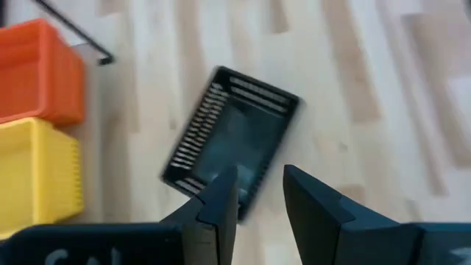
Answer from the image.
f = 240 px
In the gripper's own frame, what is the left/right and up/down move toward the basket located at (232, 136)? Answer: Left by 0.7 inches; down by 2.3 inches
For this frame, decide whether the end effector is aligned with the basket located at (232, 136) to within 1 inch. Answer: No
